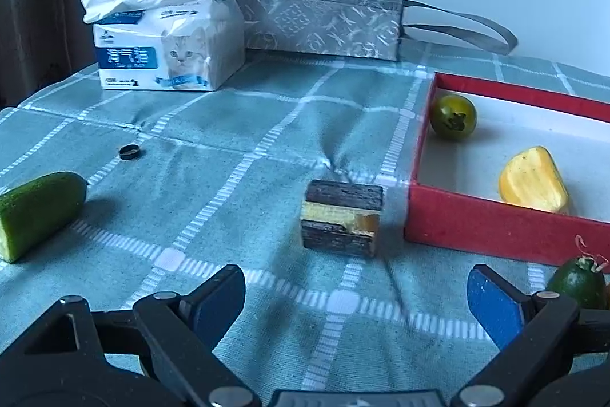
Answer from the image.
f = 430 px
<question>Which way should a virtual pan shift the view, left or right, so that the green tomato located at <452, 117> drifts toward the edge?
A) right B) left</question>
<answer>B</answer>
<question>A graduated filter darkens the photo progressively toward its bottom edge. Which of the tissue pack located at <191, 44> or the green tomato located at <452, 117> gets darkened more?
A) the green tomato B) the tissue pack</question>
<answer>A</answer>
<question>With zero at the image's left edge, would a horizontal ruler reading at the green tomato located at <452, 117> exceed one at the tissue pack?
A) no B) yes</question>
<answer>B</answer>
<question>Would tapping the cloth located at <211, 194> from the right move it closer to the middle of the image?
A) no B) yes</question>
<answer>A</answer>
